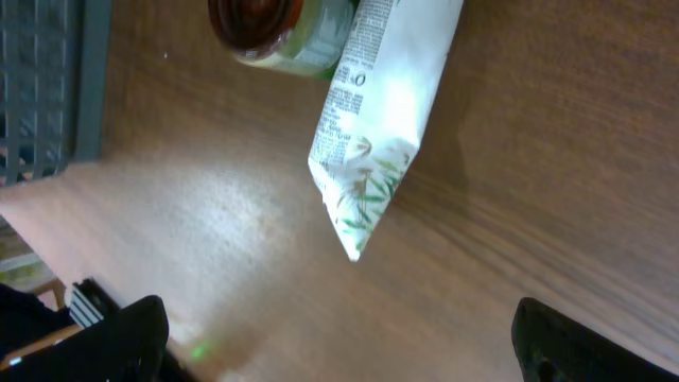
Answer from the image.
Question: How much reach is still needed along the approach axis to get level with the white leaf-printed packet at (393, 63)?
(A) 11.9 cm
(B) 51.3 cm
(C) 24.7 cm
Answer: A

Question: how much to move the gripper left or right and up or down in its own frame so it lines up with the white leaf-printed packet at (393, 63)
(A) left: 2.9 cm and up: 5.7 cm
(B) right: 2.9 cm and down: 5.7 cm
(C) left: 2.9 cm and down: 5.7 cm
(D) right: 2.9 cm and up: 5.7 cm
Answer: D

